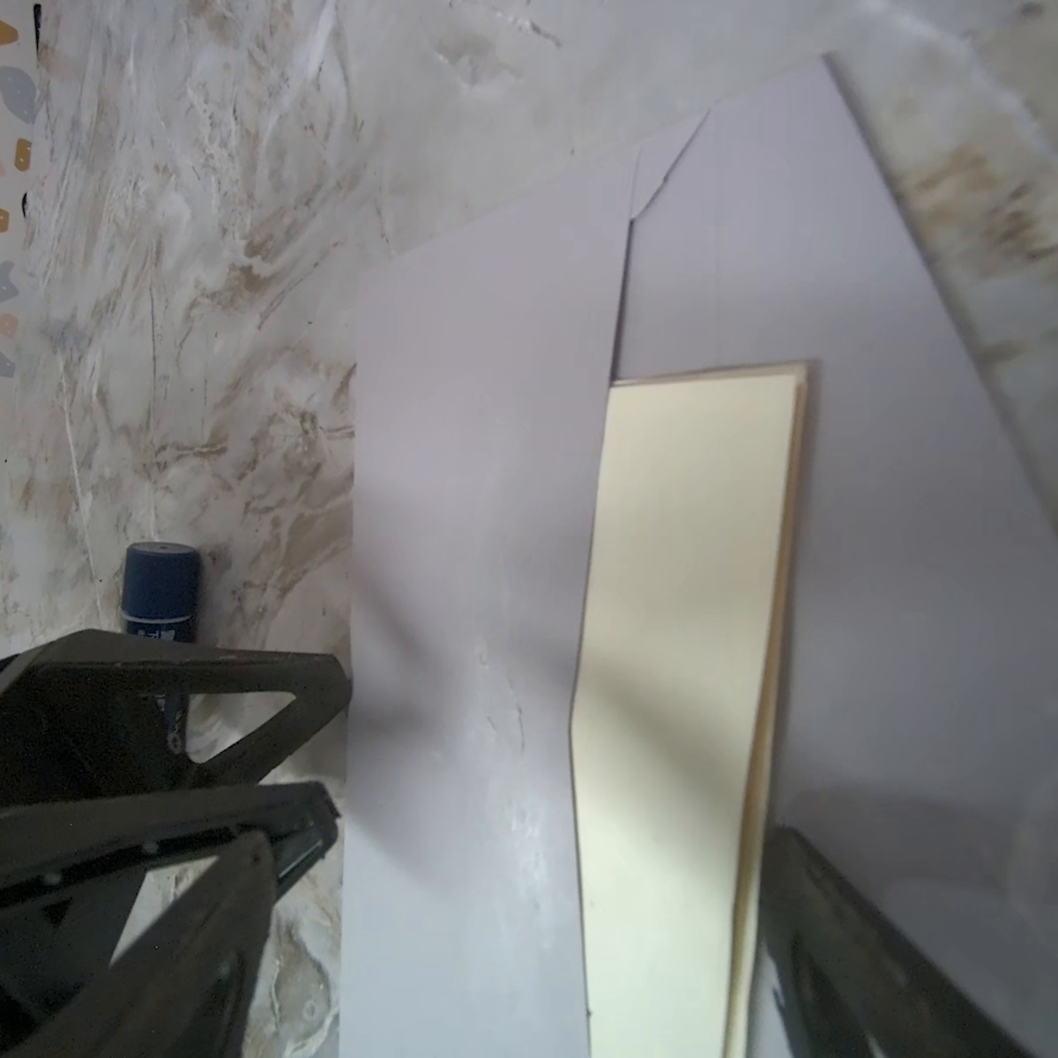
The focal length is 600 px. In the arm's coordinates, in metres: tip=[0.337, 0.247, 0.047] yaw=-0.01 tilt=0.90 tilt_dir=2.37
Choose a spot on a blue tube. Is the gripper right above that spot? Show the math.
Blue tube: at (160, 592)
Going straight down, the gripper lands at: (615, 809)
Gap right in the picture: about -0.194 m
Gap up in the picture: about 0.039 m
Picture right, in the arm's axes = (cos(yaw), sin(yaw)) = (cos(-0.01), sin(-0.01)) = (1.000, -0.010)
Picture up, in the arm's axes = (-sin(yaw), cos(yaw)) = (0.010, 1.000)
Move = gap right * picture right + gap up * picture up = -0.194 * (1.000, -0.010) + 0.039 * (0.010, 1.000) = (-0.194, 0.041) m
New position = tip + move = (0.337, 0.247) + (-0.194, 0.041) = (0.143, 0.288) m
Distance to move = sqrt((-0.194)^2 + 0.041^2) = 0.198 m
Lined up (within 0.02 m)? 0.198 >= 0.02, so no
